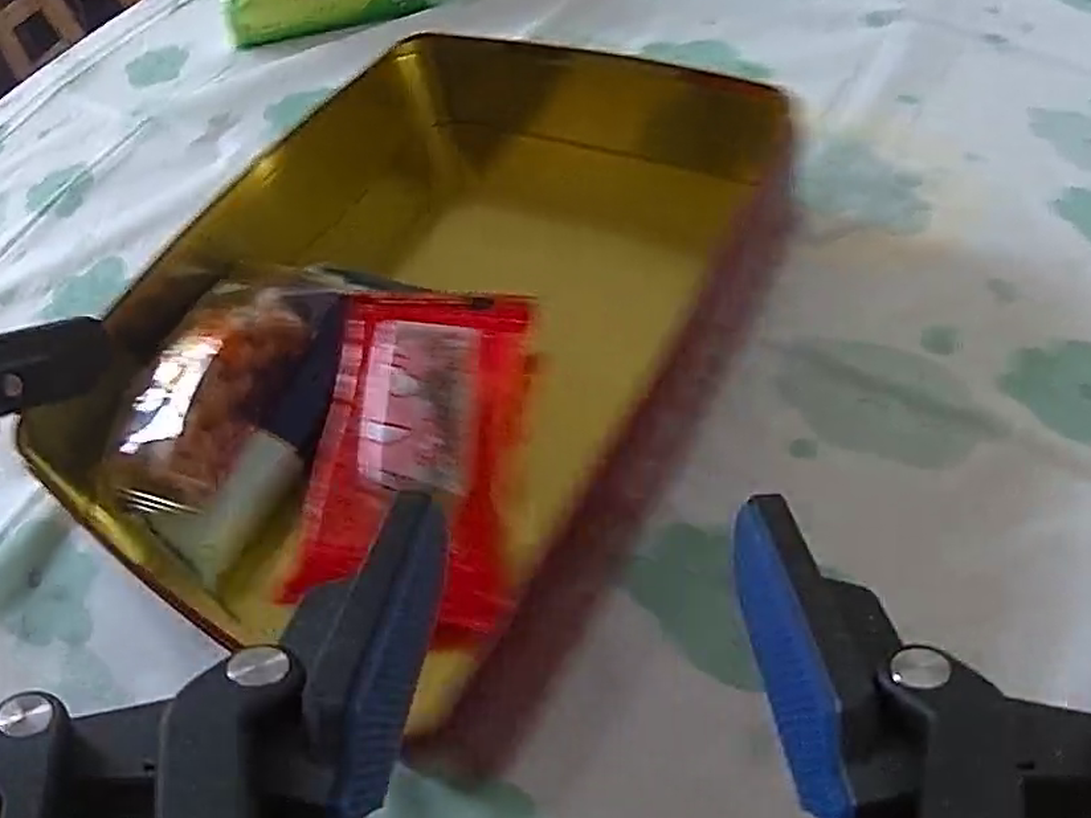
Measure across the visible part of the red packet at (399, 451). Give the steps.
Real size ≈ 5.4 cm
Endpoints: (325, 433), (506, 477)
Size in pixels = √((506 − 325)² + (477 − 433)²) = 186 px
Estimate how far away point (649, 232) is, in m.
0.304
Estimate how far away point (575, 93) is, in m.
0.318
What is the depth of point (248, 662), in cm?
7.4
